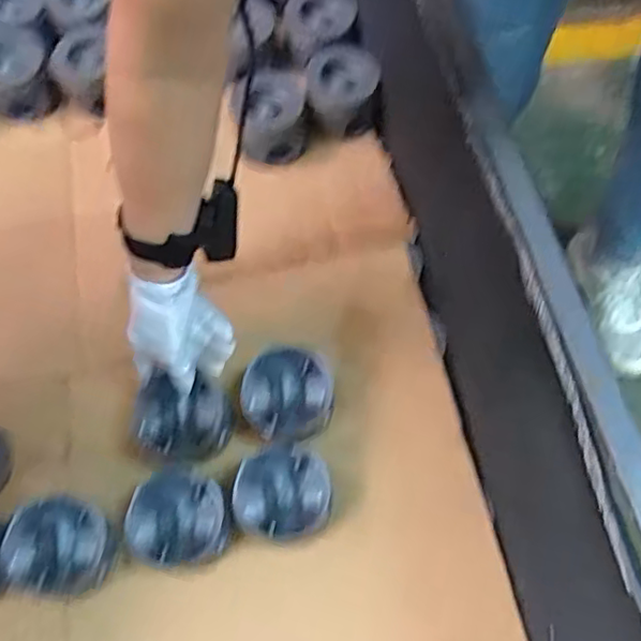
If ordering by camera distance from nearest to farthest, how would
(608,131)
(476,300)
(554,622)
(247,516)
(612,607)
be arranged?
(612,607) < (554,622) < (247,516) < (476,300) < (608,131)

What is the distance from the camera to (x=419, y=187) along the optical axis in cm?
79.5

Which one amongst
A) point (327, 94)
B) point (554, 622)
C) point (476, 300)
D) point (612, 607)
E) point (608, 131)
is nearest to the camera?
point (612, 607)

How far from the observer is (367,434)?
2.268 feet

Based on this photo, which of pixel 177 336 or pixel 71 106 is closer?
pixel 177 336

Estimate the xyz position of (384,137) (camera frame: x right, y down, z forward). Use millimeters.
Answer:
(81, -231, 834)

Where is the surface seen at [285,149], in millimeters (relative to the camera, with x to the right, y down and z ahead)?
(-42, -206, 794)

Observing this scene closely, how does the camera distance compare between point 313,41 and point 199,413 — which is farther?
point 313,41

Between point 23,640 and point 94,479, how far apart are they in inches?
6.25

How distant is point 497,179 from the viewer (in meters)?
0.456

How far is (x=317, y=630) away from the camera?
62.0cm

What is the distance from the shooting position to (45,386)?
71.8 centimetres

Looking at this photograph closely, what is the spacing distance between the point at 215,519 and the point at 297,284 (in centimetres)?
28.0

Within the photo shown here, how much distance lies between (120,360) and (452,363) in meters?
0.370

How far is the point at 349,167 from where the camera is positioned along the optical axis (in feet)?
2.724

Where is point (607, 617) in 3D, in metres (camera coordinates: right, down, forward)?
(0.203, 0.210, 0.466)

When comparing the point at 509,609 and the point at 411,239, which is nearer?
the point at 509,609

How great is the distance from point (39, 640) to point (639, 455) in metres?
0.561

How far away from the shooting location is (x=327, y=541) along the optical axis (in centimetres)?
64.5

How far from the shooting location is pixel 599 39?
1.291 meters

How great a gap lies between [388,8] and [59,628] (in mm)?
775

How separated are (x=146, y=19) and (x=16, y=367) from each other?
1.557 feet

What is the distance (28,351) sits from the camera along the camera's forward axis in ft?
2.417
